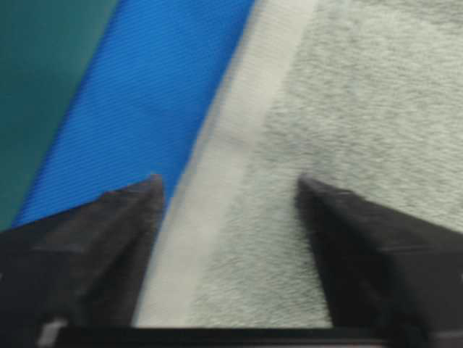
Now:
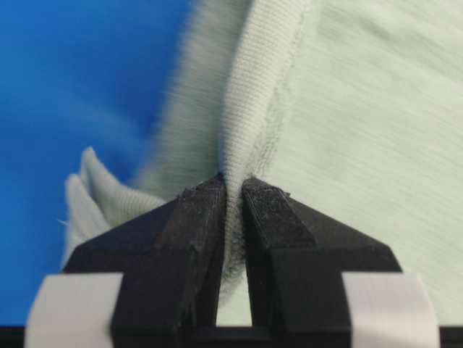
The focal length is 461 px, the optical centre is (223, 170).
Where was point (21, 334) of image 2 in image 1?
on the gripper
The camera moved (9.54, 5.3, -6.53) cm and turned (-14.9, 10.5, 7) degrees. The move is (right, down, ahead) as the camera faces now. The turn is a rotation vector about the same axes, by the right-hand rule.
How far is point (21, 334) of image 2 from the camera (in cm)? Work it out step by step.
In image 1: it moves with the camera, so can't triangulate
Depth by eye ~ 8.7 cm
